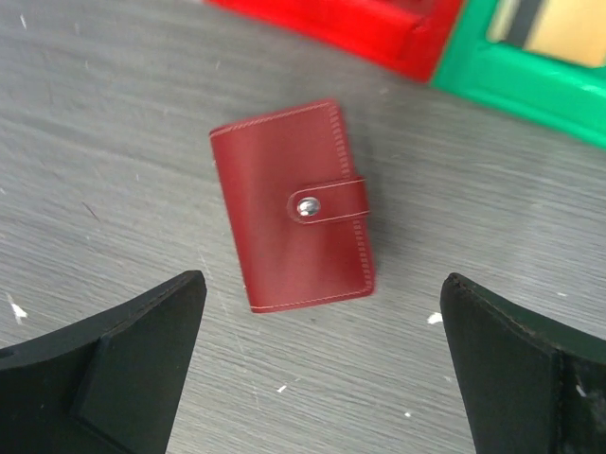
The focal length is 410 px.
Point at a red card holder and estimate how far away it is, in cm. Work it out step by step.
Location: (292, 182)
Edges: (275, 112), (321, 304)
Apparent size = sqrt((321 - 275)^2 + (304 - 112)^2) = 197 px
Actual size ≈ 10.2 cm
Depth = focal length * actual size / apparent size = 410 * 10.2 / 197 = 21.2 cm
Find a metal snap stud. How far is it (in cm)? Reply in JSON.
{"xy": [308, 205], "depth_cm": 20.9}
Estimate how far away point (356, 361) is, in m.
0.246
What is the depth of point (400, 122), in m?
0.223
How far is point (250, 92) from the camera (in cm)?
23.3
